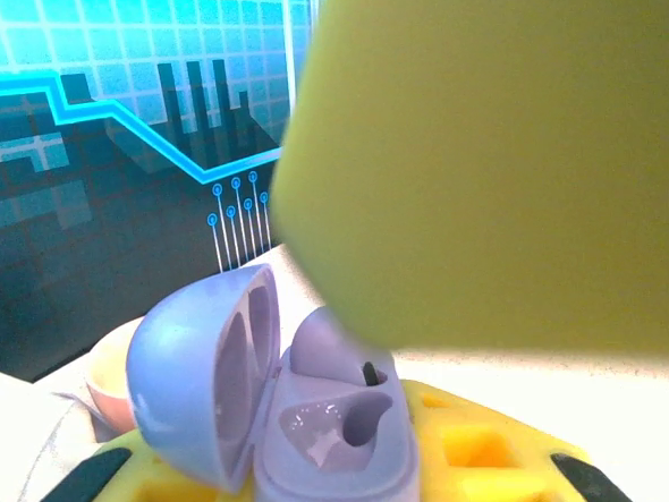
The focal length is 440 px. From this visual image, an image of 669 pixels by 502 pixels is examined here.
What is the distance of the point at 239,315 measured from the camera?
6.3cm

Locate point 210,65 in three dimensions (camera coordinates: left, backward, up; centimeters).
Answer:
(16.3, -57.1, 24.4)

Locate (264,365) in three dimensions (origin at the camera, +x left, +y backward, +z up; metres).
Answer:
(0.012, -0.074, -0.019)

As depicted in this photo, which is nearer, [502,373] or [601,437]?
[601,437]

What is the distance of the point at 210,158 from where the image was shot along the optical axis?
0.602m

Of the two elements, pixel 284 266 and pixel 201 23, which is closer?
pixel 201 23

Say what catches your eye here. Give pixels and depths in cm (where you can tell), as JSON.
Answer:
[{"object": "lavender case", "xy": [312, 426], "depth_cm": 6.2}, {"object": "blurred yellow mass", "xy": [504, 142]}]

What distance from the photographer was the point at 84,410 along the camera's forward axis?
352 millimetres

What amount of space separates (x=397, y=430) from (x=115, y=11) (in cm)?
54.2

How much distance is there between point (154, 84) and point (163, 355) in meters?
0.542

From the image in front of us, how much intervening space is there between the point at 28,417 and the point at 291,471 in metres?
0.408

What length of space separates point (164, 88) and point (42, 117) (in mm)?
146

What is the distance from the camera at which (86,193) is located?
0.471 m

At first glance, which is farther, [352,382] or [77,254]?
[77,254]

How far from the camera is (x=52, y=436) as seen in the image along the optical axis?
0.324m

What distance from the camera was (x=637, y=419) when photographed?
37.7 cm

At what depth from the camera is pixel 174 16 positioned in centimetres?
51.4

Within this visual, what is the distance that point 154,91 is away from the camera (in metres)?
0.513
